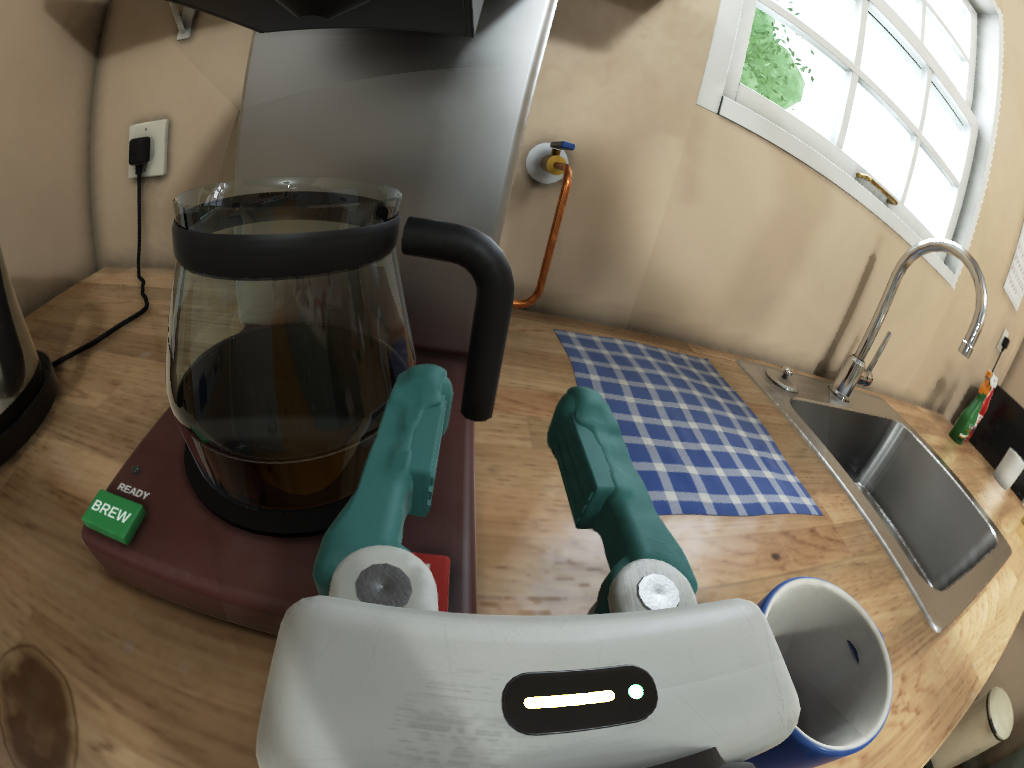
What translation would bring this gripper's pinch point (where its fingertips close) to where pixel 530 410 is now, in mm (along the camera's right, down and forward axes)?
(19, 16, 229)

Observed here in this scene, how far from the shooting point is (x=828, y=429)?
0.569m

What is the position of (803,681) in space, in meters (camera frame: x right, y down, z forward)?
(0.141, 0.144, 0.121)

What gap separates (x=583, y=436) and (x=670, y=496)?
22.5cm

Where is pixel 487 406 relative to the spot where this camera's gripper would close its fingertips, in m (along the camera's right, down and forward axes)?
(-0.008, 0.003, 0.062)

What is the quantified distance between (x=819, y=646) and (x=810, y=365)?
0.700m

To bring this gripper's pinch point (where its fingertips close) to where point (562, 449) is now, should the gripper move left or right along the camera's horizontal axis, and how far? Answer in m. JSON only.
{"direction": "right", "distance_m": 0.018}

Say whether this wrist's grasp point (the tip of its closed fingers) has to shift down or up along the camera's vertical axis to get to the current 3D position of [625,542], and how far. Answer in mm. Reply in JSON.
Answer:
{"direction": "down", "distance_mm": 27}

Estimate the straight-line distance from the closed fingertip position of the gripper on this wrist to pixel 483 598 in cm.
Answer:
13.0

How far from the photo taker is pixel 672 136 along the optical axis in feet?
1.388

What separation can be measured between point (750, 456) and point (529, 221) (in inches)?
14.82

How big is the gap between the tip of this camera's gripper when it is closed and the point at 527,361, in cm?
30.5

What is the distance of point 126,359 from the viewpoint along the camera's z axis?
0.878ft

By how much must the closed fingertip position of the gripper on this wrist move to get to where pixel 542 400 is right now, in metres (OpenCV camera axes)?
(0.031, 0.008, 0.246)

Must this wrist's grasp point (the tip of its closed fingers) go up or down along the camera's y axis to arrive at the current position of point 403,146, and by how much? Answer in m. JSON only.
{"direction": "up", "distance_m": 0.164}

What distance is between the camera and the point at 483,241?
0.147 meters

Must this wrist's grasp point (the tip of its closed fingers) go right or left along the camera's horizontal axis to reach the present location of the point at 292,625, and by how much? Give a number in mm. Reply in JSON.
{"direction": "left", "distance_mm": 22}

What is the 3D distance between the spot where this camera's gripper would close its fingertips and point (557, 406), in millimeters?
17

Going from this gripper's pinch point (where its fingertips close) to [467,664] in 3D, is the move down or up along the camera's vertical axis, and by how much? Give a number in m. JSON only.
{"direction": "down", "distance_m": 0.024}

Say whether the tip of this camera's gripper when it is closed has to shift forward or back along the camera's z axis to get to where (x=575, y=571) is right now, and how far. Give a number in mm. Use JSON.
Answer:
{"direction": "forward", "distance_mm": 98}
